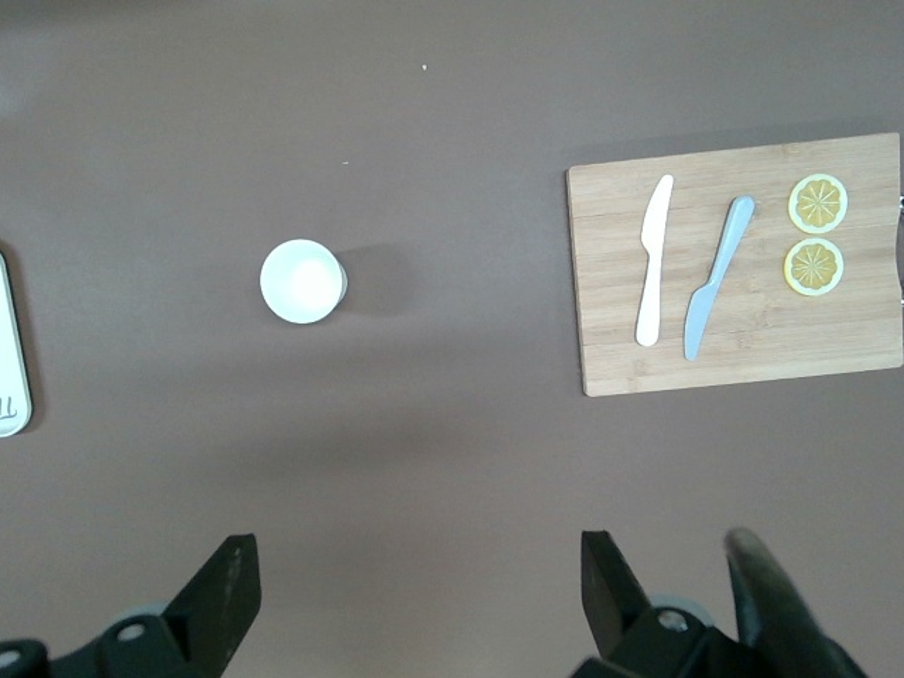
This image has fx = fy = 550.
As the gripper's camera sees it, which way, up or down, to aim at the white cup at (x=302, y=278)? up
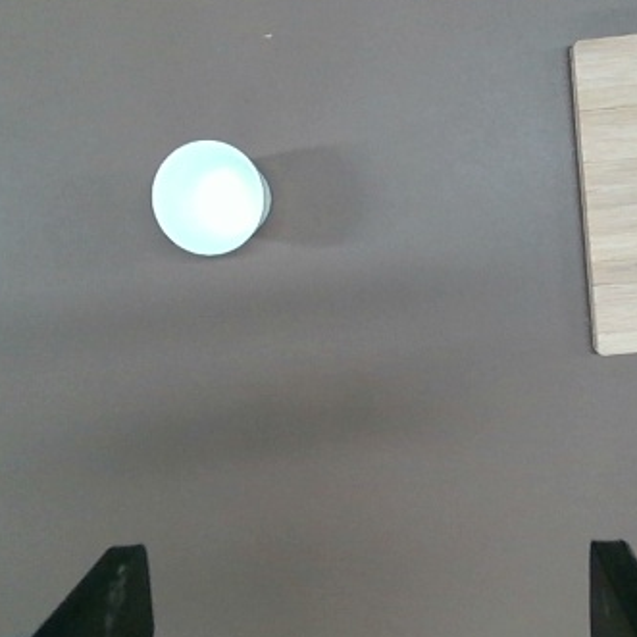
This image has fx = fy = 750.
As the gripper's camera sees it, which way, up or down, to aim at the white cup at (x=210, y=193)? up
